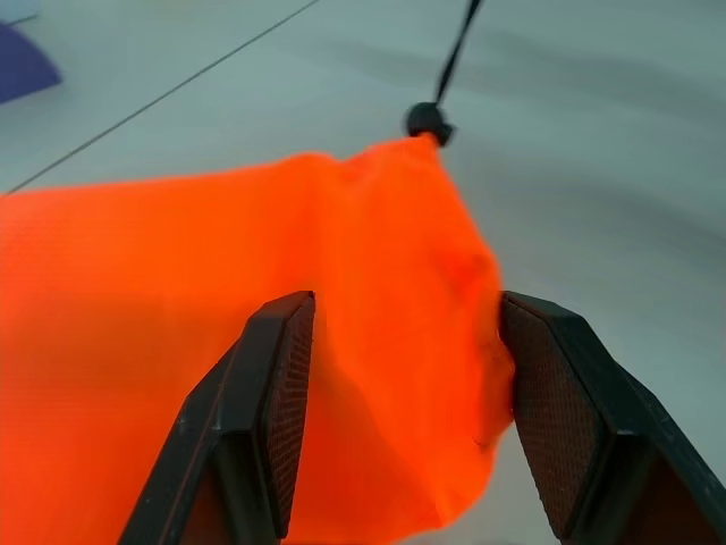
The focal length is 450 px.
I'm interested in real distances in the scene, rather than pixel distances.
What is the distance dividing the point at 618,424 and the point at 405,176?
0.082 metres

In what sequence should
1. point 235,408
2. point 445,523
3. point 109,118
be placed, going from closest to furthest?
point 235,408 < point 445,523 < point 109,118

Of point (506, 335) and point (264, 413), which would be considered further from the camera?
point (506, 335)

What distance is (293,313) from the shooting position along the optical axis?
0.269ft

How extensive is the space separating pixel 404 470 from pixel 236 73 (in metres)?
0.263

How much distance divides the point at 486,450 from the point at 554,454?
2.2 centimetres

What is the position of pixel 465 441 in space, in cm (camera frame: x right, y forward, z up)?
(2.1, 9.2, -3.5)

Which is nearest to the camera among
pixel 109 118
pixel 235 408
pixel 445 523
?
pixel 235 408

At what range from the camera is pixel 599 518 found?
0.065 meters

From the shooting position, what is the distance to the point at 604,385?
65mm

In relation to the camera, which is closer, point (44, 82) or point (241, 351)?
point (241, 351)

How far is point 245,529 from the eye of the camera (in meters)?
0.065

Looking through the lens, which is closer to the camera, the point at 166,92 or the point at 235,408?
the point at 235,408

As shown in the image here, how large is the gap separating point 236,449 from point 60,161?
0.690 feet

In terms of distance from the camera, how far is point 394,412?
93 millimetres

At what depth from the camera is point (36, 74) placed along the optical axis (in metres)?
0.232

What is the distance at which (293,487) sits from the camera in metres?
0.077

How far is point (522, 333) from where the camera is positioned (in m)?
0.085

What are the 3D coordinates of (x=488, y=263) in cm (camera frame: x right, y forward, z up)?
(2.9, 10.4, 0.2)

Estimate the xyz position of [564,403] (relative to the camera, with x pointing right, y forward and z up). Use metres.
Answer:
(0.032, 0.070, -0.020)

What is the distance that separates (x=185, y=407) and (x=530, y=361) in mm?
59

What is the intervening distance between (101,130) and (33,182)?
0.046 meters

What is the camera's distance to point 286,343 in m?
0.076
